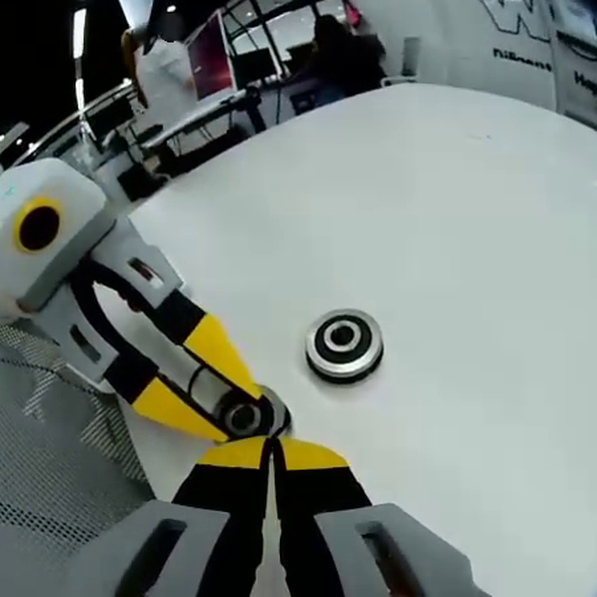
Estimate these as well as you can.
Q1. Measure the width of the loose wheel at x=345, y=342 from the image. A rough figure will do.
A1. 4 centimeters

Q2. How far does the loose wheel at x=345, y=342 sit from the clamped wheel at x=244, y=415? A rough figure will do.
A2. 7 centimeters

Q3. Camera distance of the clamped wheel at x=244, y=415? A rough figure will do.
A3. 14 centimeters

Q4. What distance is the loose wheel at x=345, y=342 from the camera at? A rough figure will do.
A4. 14 centimeters

